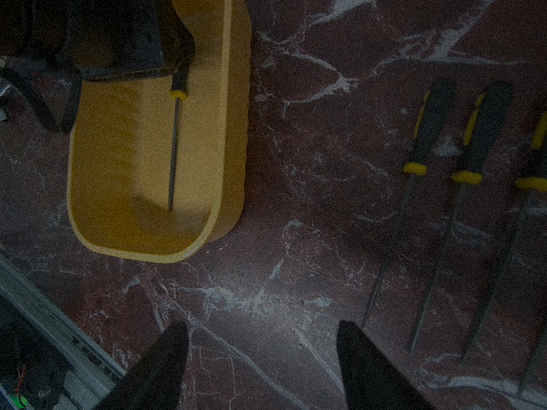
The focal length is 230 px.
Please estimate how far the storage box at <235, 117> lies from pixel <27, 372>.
42.1 cm
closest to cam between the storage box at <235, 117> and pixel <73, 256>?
The storage box at <235, 117>, it seems.
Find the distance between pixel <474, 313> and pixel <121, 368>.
Straight line: 34.3 cm.
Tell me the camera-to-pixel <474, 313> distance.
Roughly 16.4 cm.
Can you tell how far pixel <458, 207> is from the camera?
Somewhere near 16.2 cm.
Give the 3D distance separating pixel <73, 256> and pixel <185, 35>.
Roughly 29.2 cm.
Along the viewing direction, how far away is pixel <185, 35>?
Estimated at 21.5 cm.
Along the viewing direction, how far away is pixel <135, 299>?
It's about 25.5 cm away.
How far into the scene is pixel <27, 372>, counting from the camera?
It's roughly 29.0 cm from the lens.
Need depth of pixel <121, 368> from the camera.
Estimated at 25.8 cm.
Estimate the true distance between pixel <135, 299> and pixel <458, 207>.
31.3 cm or so.
